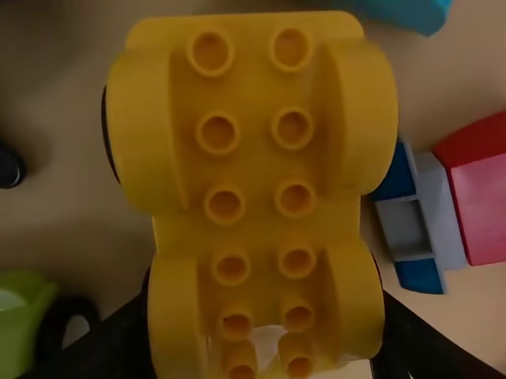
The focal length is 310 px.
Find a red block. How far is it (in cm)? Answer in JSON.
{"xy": [471, 154], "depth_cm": 8.0}
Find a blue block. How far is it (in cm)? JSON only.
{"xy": [419, 275], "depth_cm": 9.5}
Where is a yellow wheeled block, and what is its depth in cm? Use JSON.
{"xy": [251, 122], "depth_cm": 6.5}
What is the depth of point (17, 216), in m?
0.09
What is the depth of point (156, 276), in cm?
6.8
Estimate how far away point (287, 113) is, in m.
0.06
